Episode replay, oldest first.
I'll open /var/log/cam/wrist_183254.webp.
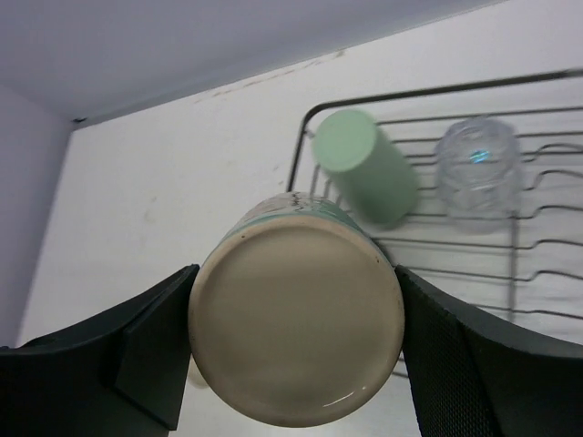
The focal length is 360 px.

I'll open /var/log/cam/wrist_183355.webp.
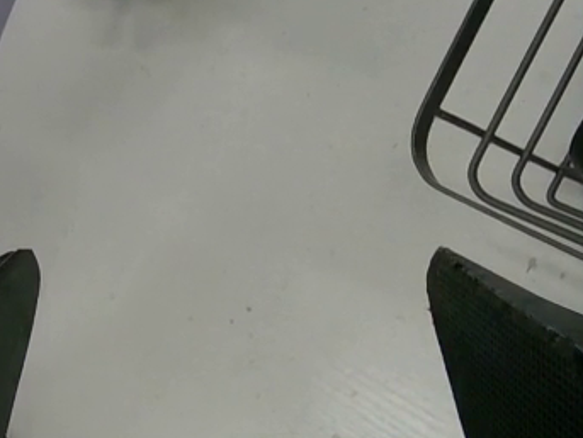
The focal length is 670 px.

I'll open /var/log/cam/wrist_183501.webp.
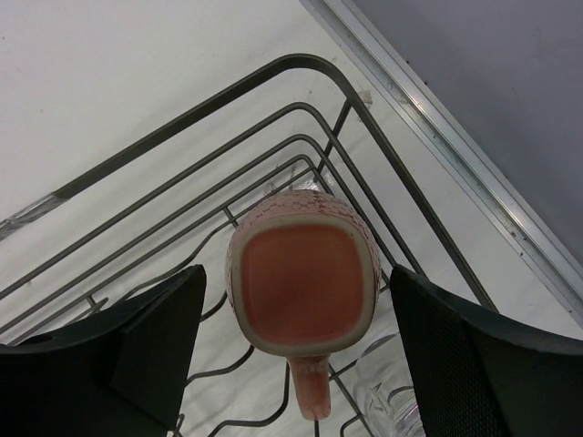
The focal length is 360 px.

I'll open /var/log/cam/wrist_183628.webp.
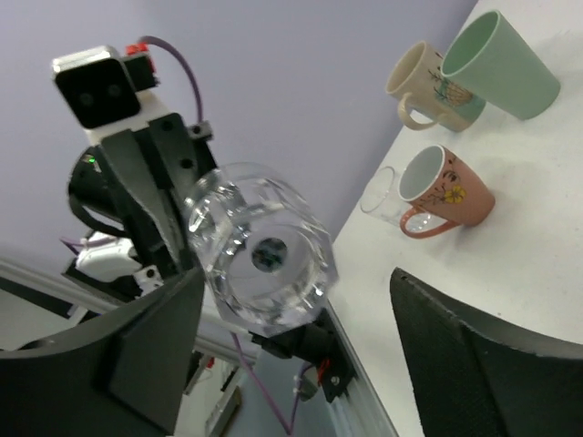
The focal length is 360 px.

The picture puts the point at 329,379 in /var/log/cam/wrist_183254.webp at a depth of 12.1 centimetres.
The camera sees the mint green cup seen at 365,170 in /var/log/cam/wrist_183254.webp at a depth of 30.7 centimetres.
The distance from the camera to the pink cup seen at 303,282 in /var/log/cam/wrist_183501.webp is 12.6 centimetres.
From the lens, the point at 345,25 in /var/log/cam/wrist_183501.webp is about 26.0 centimetres away.
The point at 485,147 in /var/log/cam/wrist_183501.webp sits 27.0 centimetres from the camera.
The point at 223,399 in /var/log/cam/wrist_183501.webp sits 25.3 centimetres from the camera.
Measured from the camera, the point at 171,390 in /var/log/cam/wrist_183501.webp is 11.2 centimetres away.
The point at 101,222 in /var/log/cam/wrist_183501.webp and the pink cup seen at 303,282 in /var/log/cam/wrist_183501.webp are 19.5 centimetres apart.
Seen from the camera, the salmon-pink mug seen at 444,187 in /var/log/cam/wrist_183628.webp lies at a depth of 41.4 centimetres.
